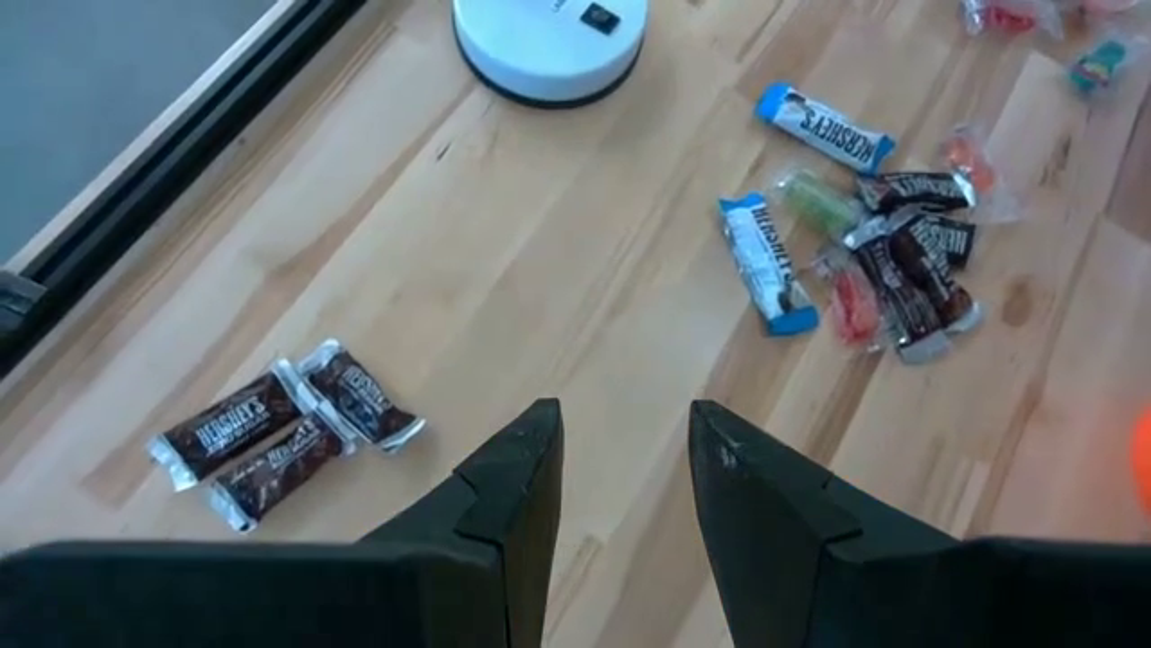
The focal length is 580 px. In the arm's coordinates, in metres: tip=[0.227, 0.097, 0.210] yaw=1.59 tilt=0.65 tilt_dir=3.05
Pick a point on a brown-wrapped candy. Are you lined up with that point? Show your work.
Brown-wrapped candy: at (337, 377)
Spot straight below the gripper: (566, 483)
Error right in the image ≈ -0.127 m
Error up in the image ≈ 0.055 m
Image right, in the arm's axes = (cos(yaw), sin(yaw)) = (cos(1.59), sin(1.59)) = (-0.019, 1.000)
Image up, in the arm's axes = (-sin(yaw), cos(yaw)) = (-1.000, -0.019)
Move = error right * image right + error up * image up = -0.127 * (-0.019, 1.000) + 0.055 * (-1.000, -0.019) = (-0.053, -0.128) m
Goal = tip + move = (0.227, 0.097) + (-0.053, -0.128) = (0.174, -0.031) m
Distance to move = sqrt((-0.053)^2 + (-0.128)^2) = 0.139 m
Lined up (within 0.02 m)? 0.139 >= 0.02, so no
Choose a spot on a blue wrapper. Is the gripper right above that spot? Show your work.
Blue wrapper: at (856, 146)
Spot straight below the gripper: (566, 483)
Error right in the image ≈ 0.192 m
Error up in the image ≈ 0.215 m
Image right, in the arm's axes = (cos(yaw), sin(yaw)) = (cos(1.59), sin(1.59)) = (-0.019, 1.000)
Image up, in the arm's axes = (-sin(yaw), cos(yaw)) = (-1.000, -0.019)
Move = error right * image right + error up * image up = 0.192 * (-0.019, 1.000) + 0.215 * (-1.000, -0.019) = (-0.219, 0.188) m
Goal = tip + move = (0.227, 0.097) + (-0.219, 0.188) = (0.008, 0.285) m
Distance to move = sqrt((-0.219)^2 + 0.188^2) = 0.289 m
Lined up (within 0.02 m)? 0.289 >= 0.02, so no
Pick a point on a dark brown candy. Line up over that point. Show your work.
Dark brown candy: at (254, 486)
Spot straight below the gripper: (566, 483)
Error right in the image ≈ -0.163 m
Error up in the image ≈ -0.003 m
Image right, in the arm's axes = (cos(yaw), sin(yaw)) = (cos(1.59), sin(1.59)) = (-0.019, 1.000)
Image up, in the arm's axes = (-sin(yaw), cos(yaw)) = (-1.000, -0.019)
Move = error right * image right + error up * image up = -0.163 * (-0.019, 1.000) + (-0.003) * (-1.000, -0.019) = (0.006, -0.163) m
Goal = tip + move = (0.227, 0.097) + (0.006, -0.163) = (0.233, -0.066) m
Distance to move = sqrt(0.006^2 + (-0.163)^2) = 0.163 m
Lined up to begin with (within 0.02 m)? 0.163 >= 0.02, so no
